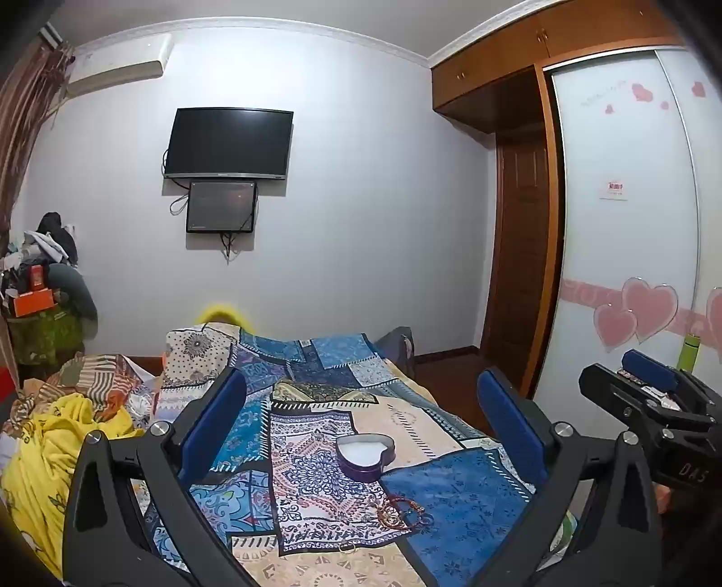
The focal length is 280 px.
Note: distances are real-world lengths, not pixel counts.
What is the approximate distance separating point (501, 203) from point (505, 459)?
7.085 ft

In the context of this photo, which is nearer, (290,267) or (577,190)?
(577,190)

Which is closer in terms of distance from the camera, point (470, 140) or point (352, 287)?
point (352, 287)

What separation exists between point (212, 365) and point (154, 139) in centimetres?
144.1

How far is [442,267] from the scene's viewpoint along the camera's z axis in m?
2.064

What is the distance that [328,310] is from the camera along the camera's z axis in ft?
5.780

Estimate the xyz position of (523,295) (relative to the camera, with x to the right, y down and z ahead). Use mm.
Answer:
(1234, 36, 1863)

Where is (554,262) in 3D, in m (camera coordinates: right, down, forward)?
(0.882, -0.129, 1.043)

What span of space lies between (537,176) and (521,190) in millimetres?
192

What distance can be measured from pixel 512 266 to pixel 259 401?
207.0 centimetres

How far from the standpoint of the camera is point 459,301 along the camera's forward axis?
220.9cm

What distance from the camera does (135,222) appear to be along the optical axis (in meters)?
1.176

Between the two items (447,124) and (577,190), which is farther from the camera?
(447,124)

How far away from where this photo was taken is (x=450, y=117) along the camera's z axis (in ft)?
6.111

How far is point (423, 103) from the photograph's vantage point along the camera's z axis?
1.748m

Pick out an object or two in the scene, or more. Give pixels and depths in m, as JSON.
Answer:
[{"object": "bed", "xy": [451, 506], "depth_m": 0.286}]

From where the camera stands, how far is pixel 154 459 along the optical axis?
0.165 ft

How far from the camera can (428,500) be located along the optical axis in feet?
1.001
